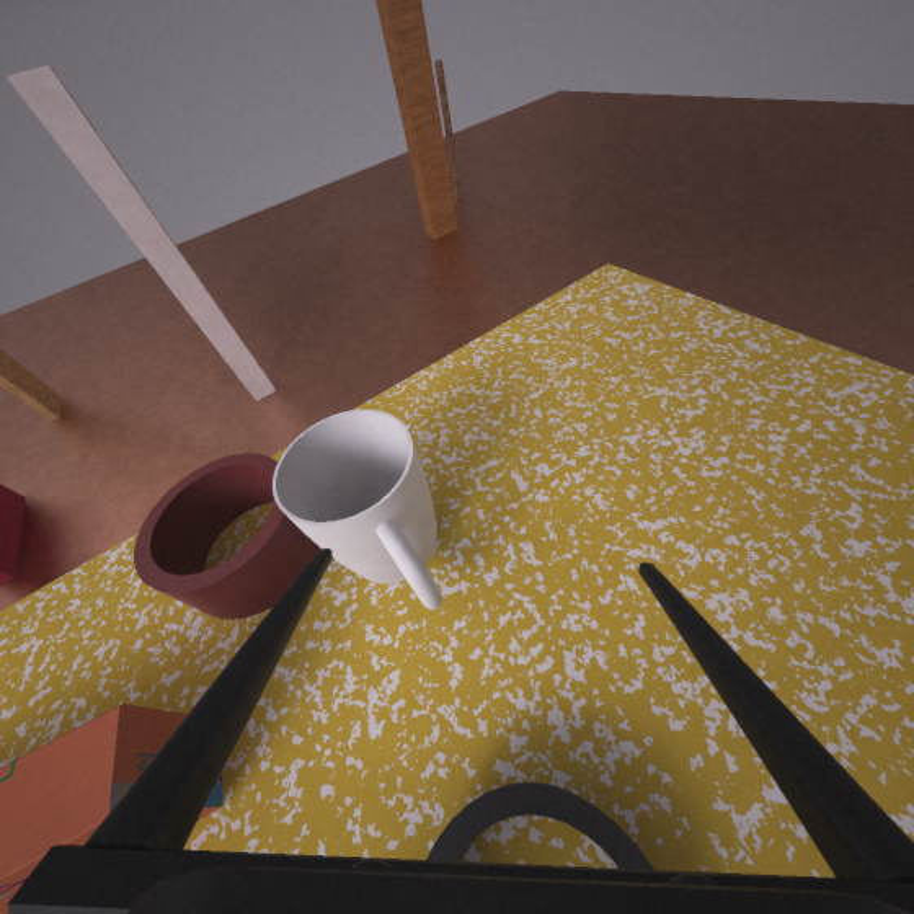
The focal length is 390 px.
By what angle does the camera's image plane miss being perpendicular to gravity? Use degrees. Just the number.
40
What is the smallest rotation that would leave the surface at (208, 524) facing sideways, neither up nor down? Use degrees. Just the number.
0
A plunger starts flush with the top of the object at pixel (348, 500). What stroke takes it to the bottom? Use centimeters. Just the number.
8.2
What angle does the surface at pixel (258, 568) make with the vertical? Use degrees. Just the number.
0
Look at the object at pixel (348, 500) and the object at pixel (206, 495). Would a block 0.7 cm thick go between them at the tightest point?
Yes
